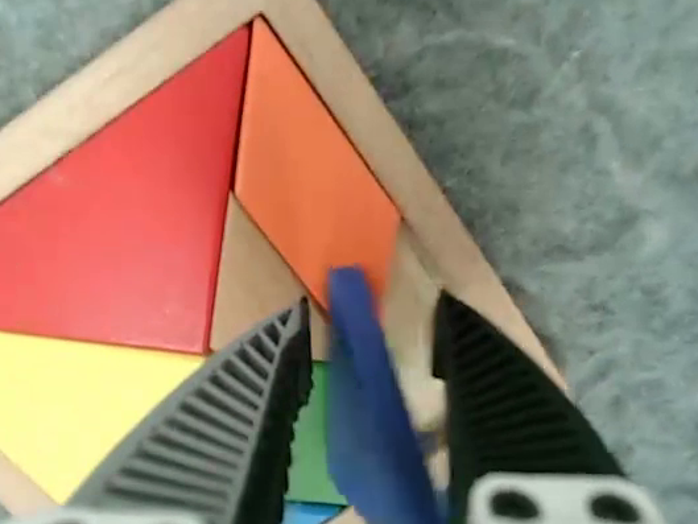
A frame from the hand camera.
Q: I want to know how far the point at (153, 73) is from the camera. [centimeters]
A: Roughly 12.1 cm from the viewpoint.
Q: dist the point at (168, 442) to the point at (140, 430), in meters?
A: About 0.005 m apart.
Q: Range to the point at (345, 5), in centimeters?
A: I'd say 12.4 cm.
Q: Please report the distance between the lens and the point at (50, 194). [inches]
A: Approximately 5.1 in.
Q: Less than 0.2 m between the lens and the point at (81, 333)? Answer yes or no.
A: yes
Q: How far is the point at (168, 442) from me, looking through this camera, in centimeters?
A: The camera is 9.0 cm from the point at (168, 442).
